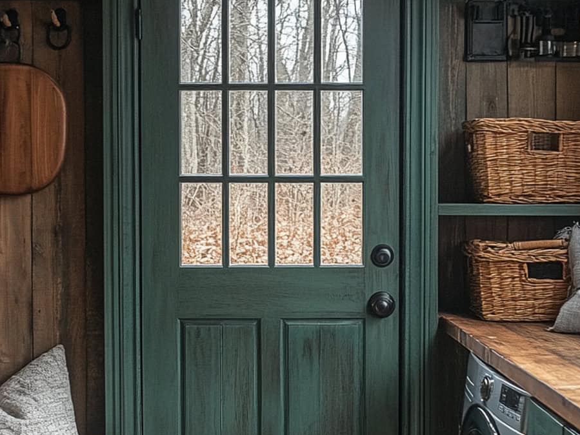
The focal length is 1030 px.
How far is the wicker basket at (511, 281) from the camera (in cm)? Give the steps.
Edge pixels: (467, 281), (570, 281)
True span ~ 32.7 cm
Apparent span = 570 - 467 = 103 px
Distance = focal length * true span / apparent span = 1030 * 32.7 / 103 = 327.0 cm
